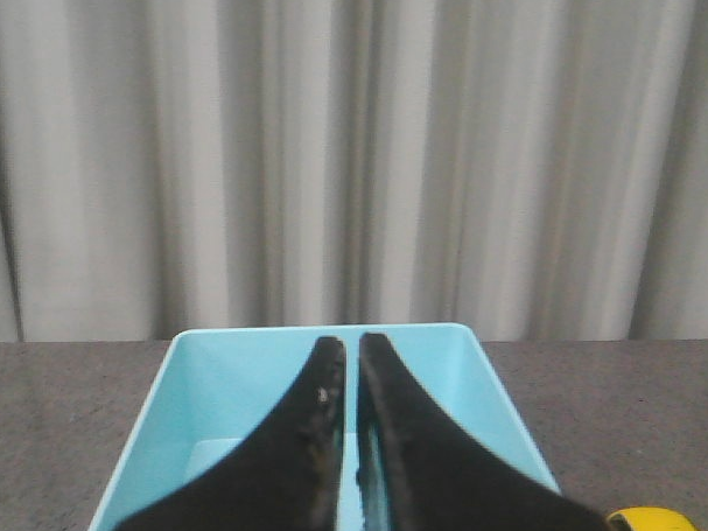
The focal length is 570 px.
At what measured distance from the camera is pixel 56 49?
54.6cm

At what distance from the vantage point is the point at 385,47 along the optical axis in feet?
1.917

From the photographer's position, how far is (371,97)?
0.610m

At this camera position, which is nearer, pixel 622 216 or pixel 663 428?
pixel 663 428

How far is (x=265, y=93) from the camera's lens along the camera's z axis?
0.610 meters

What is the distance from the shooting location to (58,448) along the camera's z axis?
49.4cm

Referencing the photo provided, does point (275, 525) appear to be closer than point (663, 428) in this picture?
Yes

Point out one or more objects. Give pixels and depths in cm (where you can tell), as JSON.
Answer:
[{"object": "open blue box", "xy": [200, 386], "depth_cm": 47.3}, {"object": "yellow beetle", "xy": [657, 526]}]

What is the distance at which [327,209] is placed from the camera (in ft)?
2.033

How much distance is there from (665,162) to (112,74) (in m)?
0.586

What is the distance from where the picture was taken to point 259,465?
67mm

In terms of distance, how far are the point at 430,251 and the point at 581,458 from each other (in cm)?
25.9

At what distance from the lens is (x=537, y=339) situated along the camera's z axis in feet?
2.295

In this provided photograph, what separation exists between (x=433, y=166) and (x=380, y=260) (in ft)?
0.403

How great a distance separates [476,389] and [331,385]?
0.383m

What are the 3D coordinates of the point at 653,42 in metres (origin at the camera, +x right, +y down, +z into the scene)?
(0.305, -0.227, 0.584)

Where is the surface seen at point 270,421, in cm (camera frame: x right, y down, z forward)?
(-1.1, 2.1, 8.0)

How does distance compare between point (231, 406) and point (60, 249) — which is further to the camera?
point (60, 249)
